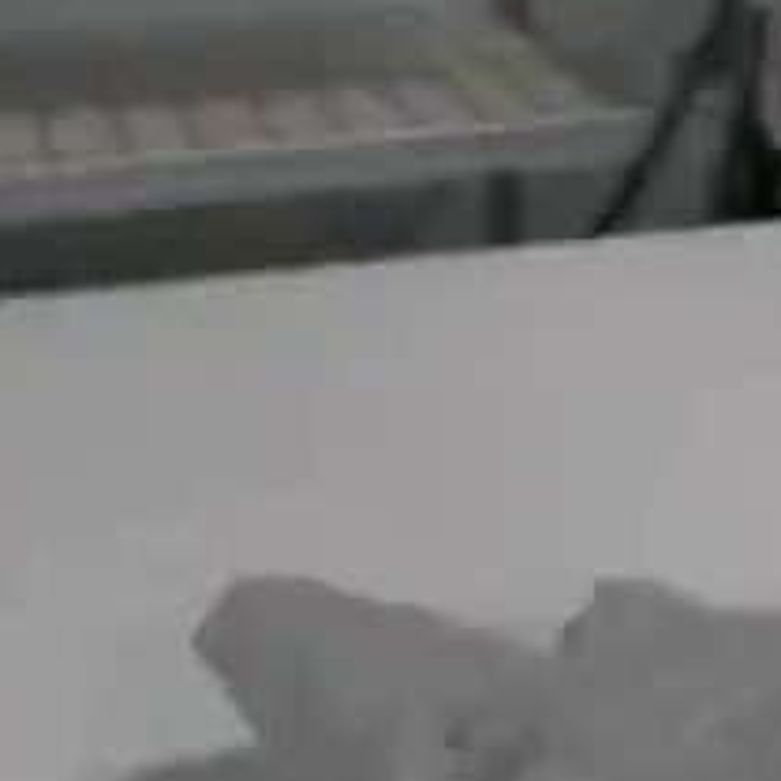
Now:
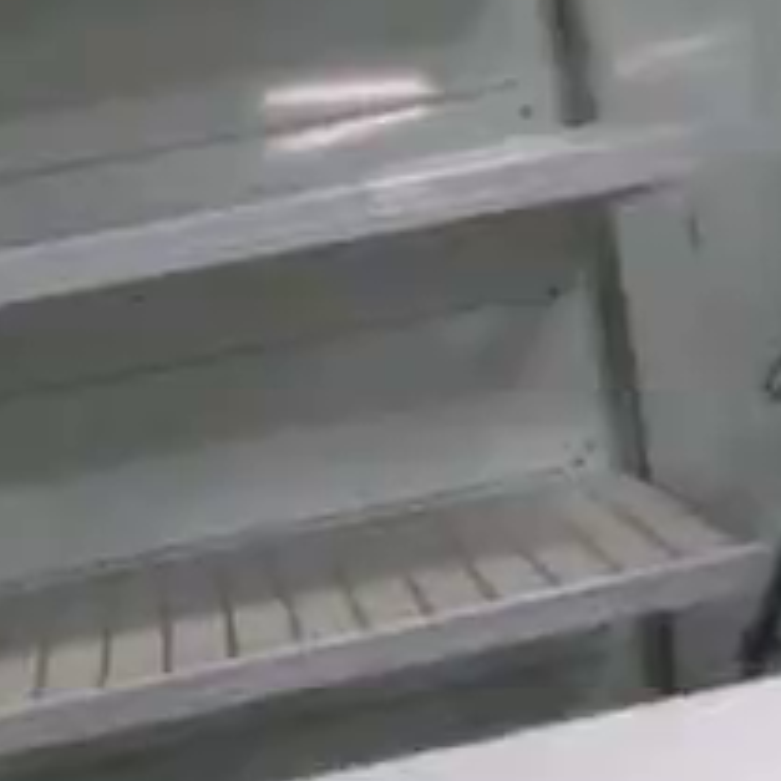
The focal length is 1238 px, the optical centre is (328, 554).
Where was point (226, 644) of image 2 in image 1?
[38, 149]
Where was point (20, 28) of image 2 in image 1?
out of view
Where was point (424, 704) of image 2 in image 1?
[247, 257]
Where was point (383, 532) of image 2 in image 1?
[224, 51]
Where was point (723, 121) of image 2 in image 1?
out of view
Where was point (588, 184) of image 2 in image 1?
out of view
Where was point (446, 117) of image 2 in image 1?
out of view
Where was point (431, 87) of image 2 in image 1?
out of view
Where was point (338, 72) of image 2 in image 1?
out of view
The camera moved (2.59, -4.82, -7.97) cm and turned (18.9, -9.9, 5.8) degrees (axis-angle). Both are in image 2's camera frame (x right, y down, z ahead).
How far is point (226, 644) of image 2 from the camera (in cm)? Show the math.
Same point in image 1: (38, 149)
Lens distortion: small
With the camera's turn undone = (38, 149) rotated by (-18.9, 9.9, -5.8) degrees = (250, 594)
Shift in y = 594 - 644 = -50 px
Pixels from centre = 594 - 554 = 40 px
Depth = (focal length * move down - pixels from centre * move ahead) / shift = (1238 * (-4.82) - 40 * (-7.97)) / (-50) = (-5967.16 - (-318.8)) / (-50) = -5648.36 / (-50) = 113.0 cm
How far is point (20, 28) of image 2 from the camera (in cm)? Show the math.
Same point in image 1: out of view, so can't triangulate
Depth ≈ 125.9 cm
